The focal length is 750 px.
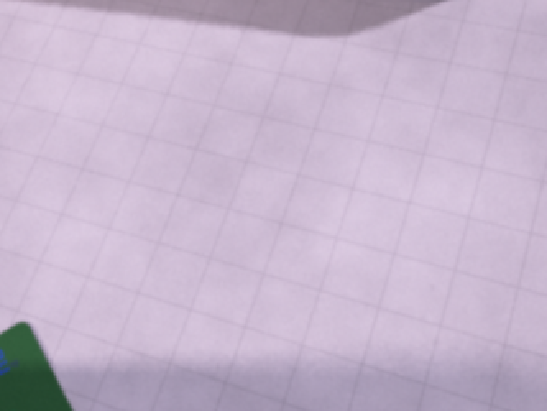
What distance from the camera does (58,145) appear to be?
0.927ft

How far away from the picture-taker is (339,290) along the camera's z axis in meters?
0.252

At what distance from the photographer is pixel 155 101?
11.35 inches

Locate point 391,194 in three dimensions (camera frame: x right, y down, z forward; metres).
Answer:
(0.040, -0.004, 0.266)

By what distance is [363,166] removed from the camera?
10.67 inches

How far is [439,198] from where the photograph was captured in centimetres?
26.4

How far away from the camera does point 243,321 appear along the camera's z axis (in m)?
0.249

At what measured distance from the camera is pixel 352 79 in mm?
287

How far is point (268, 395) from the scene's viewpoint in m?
0.238

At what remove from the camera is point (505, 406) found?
0.234 meters
